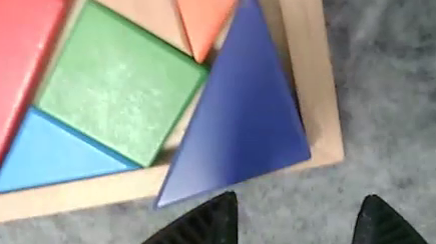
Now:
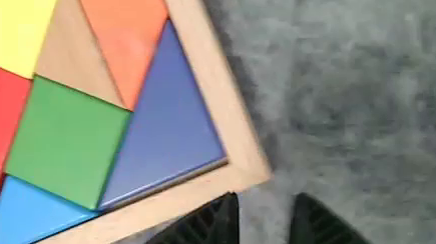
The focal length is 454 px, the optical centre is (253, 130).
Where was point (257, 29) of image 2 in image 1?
out of view
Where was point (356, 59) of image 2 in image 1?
out of view
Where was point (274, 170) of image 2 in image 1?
[342, 94]
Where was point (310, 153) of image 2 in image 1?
[388, 78]
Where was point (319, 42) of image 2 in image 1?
out of view
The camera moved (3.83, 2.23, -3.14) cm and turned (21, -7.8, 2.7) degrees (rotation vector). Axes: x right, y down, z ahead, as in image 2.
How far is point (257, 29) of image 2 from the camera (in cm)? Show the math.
Same point in image 1: out of view, so can't triangulate
Depth ≈ 15.5 cm
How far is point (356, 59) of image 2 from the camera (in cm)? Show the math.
Same point in image 1: out of view, so can't triangulate
Depth ≈ 15.0 cm
